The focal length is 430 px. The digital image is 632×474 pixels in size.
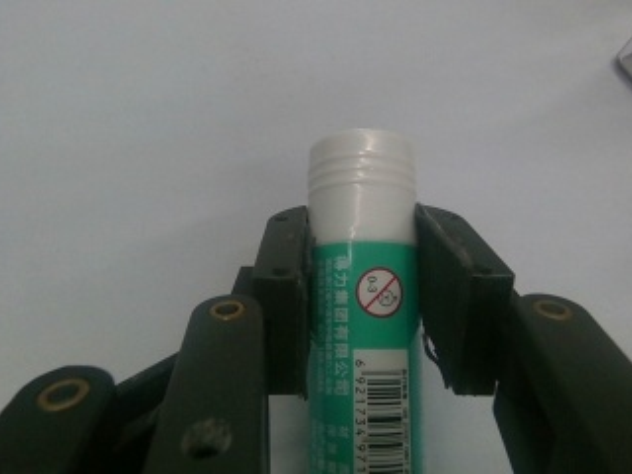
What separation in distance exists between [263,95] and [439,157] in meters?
0.067

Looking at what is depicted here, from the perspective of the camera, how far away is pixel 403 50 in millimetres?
169

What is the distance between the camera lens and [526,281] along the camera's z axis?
0.431 feet

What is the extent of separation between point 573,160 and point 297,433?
0.426 feet

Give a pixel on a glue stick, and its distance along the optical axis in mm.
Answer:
(364, 297), 90 mm

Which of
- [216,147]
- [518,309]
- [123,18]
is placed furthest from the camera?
[123,18]

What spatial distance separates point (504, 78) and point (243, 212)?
0.113m

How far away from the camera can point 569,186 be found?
0.146m

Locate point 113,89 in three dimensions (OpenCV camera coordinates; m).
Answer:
(-0.074, -0.054, 0.156)

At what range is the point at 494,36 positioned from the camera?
17.4cm

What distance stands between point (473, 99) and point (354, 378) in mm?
120

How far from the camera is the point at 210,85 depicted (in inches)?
6.24

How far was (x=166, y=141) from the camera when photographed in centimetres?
14.8

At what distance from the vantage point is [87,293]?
125 millimetres

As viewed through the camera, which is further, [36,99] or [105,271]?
[36,99]

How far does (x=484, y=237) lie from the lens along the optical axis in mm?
137

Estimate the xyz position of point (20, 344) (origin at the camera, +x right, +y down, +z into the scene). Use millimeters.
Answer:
(-82, 30, 119)

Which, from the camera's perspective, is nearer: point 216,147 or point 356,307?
point 356,307
